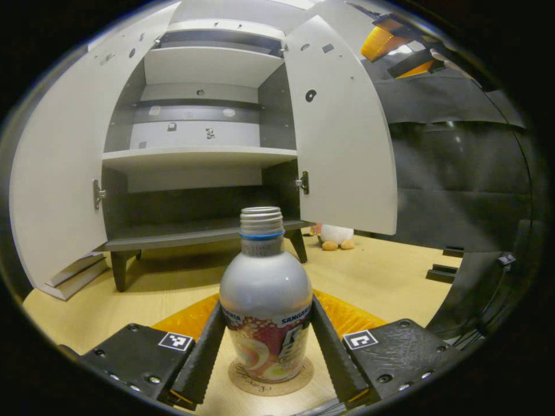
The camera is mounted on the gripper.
Q: Depth to the point at (398,310), please.
A: 0.234 m
Q: What distance separates the point at (369,318) from the camera?
A: 0.088 m
Q: How far back from the lens is the point at (242,272)?
A: 0.099 m
